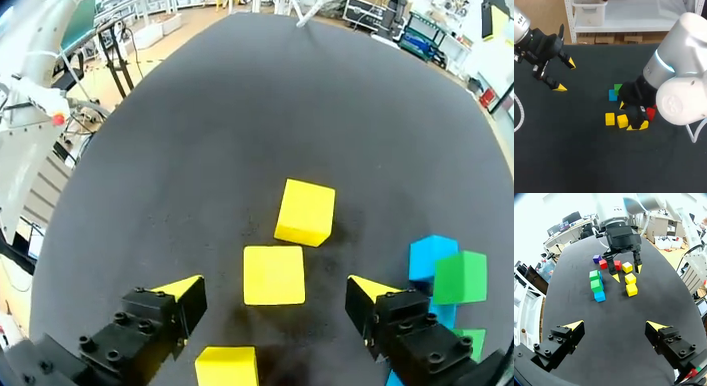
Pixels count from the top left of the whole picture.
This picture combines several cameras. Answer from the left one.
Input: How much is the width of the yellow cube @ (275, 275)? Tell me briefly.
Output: 30 millimetres
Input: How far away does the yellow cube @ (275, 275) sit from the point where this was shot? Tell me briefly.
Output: The camera is 100 millimetres from the yellow cube @ (275, 275).
